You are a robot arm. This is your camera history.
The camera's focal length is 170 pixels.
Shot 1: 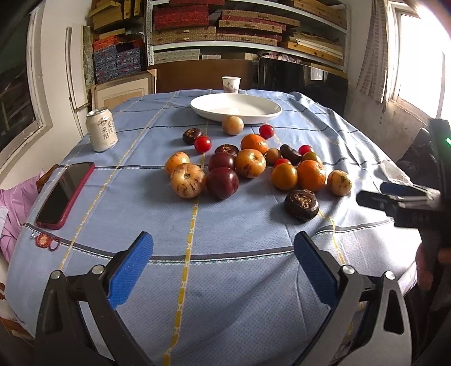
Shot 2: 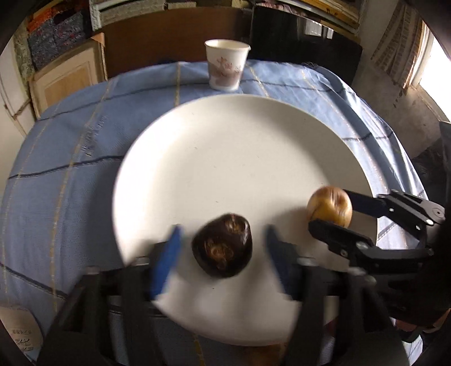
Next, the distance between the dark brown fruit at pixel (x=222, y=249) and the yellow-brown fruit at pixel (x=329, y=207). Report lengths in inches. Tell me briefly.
I'd say 3.6 inches.

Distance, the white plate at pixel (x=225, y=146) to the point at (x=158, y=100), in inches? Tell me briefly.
It's about 6.0 inches.

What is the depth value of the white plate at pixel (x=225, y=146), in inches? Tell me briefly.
I'd say 7.5 inches.

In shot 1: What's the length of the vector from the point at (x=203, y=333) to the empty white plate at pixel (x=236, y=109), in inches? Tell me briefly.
~21.3 inches

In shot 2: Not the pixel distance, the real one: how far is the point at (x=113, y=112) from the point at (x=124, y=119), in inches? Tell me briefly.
1.5 inches

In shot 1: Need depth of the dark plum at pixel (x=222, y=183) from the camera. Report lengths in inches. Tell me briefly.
8.0 inches, roughly.

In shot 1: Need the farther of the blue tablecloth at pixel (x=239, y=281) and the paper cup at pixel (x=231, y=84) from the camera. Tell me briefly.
The paper cup is further away.

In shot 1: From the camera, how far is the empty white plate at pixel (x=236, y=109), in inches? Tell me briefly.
That's 19.8 inches.

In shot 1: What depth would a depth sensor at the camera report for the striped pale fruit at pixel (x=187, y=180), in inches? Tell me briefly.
The camera is 8.2 inches from the striped pale fruit at pixel (x=187, y=180).

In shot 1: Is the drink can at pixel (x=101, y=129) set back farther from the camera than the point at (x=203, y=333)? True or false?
True

